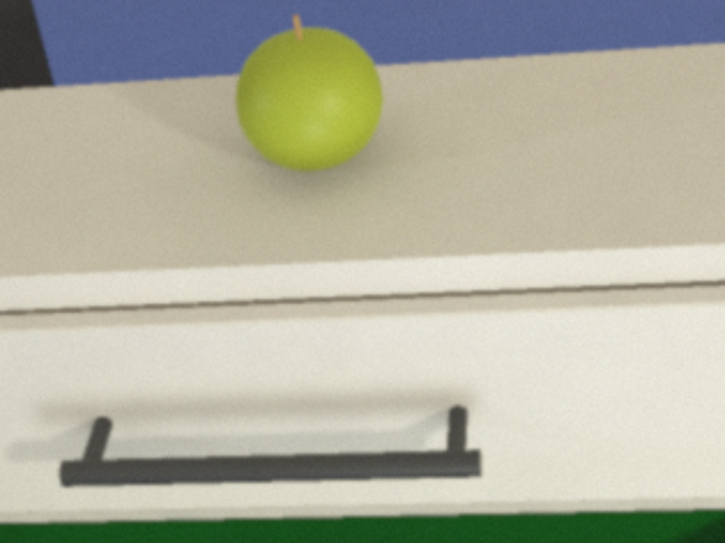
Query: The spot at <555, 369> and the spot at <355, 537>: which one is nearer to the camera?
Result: The spot at <555, 369>.
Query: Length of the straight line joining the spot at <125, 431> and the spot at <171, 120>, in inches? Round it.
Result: 6 inches.
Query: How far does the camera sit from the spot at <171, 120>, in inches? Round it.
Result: 28 inches.
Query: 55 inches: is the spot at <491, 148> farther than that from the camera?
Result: Nope.
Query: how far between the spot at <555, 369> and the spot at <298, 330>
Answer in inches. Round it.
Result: 4 inches.
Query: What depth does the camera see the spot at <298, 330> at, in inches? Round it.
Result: 24 inches.
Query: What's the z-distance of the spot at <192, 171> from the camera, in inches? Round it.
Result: 27 inches.
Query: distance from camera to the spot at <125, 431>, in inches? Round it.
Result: 26 inches.
